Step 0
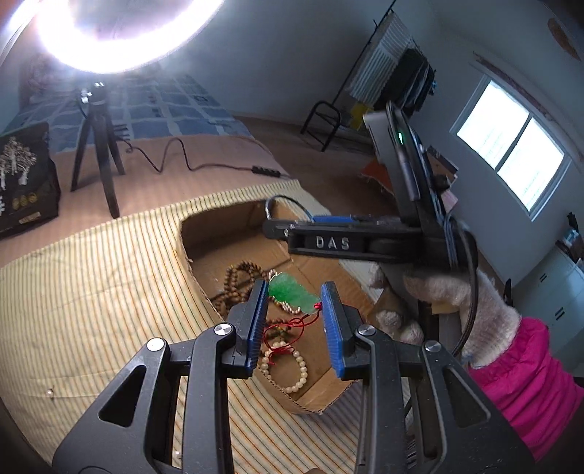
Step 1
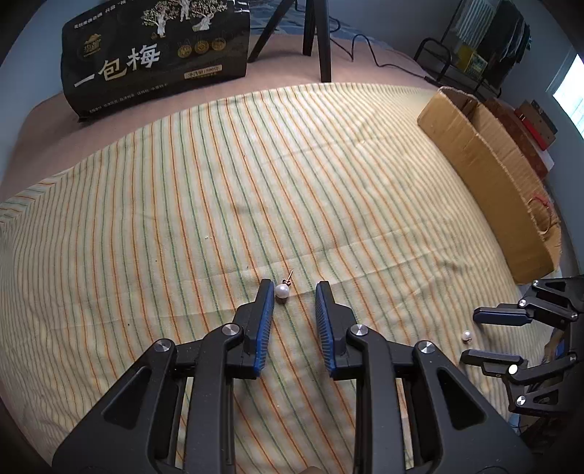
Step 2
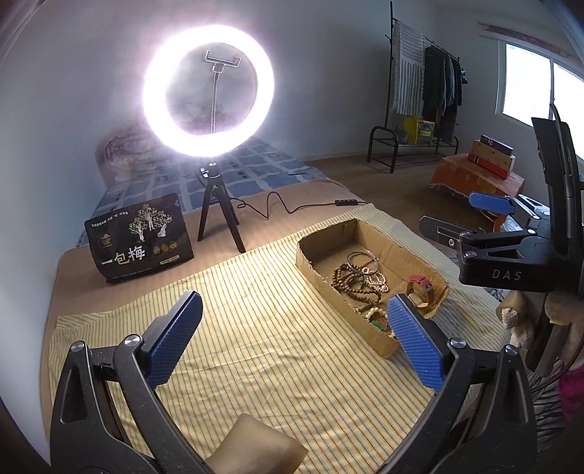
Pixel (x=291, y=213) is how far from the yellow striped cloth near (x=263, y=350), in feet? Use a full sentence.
The 3D distance between the yellow striped cloth near (x=263, y=350) and pixel (x=291, y=213) comes to 1.3 ft.
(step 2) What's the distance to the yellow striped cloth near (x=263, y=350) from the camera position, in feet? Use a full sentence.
Judging by eye, the yellow striped cloth near (x=263, y=350) is 1.0 ft from the camera.
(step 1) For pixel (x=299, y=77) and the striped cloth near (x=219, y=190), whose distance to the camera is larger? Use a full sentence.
Between pixel (x=299, y=77) and the striped cloth near (x=219, y=190), the more distant from the lens is pixel (x=299, y=77).
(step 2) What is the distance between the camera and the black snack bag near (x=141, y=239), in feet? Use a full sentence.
From the lens, the black snack bag near (x=141, y=239) is about 1.3 ft away.
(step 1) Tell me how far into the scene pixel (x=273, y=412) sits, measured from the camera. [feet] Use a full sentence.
Looking through the camera, pixel (x=273, y=412) is about 0.3 ft away.
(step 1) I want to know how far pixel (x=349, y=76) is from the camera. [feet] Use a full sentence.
Pixel (x=349, y=76) appears at a camera distance of 0.9 ft.
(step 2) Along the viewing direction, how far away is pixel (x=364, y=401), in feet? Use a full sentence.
The distance between the lens and pixel (x=364, y=401) is 0.8 ft.
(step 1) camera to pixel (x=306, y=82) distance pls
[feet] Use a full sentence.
Looking through the camera, pixel (x=306, y=82) is about 0.8 ft away.
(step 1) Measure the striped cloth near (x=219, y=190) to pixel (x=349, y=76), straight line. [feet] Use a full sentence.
Taking depth into account, the striped cloth near (x=219, y=190) and pixel (x=349, y=76) are 0.9 ft apart.
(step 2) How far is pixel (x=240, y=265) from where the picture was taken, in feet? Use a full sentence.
The camera is separated from pixel (x=240, y=265) by 1.5 ft.
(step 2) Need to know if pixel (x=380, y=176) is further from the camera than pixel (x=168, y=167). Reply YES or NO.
YES
